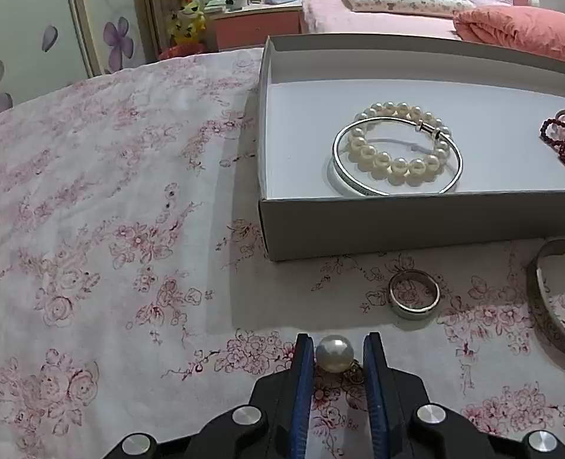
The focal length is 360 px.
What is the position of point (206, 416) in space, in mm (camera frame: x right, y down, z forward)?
(-29, 64, 113)

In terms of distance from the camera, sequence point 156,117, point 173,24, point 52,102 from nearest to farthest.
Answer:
point 156,117 < point 52,102 < point 173,24

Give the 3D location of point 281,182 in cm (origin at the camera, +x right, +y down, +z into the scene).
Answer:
(-0.1, -2.5, 19.2)

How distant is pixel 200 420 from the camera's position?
0.368ft

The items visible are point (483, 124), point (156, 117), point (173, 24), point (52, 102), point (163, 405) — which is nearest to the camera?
point (163, 405)

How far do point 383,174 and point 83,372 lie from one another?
175 mm

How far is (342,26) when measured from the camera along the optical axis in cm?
133.0

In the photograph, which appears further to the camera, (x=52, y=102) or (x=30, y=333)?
(x=52, y=102)

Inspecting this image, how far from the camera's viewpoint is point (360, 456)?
0.099 metres

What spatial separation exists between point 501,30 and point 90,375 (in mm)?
1416

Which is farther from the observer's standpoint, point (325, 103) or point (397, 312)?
point (325, 103)

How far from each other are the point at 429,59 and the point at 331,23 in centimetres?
130.2

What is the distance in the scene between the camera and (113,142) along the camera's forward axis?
0.246 metres

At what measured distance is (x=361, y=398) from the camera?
11.4 cm

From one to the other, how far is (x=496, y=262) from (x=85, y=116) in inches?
13.30

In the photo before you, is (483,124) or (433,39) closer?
(483,124)

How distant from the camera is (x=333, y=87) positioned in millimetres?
269

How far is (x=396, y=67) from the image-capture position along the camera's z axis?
0.282 metres

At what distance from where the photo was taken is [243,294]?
148mm

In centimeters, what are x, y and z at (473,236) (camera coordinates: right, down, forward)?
(8.5, 0.2, 14.8)

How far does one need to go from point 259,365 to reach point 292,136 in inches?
5.67

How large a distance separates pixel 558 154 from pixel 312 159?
178 millimetres

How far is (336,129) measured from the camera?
226 mm
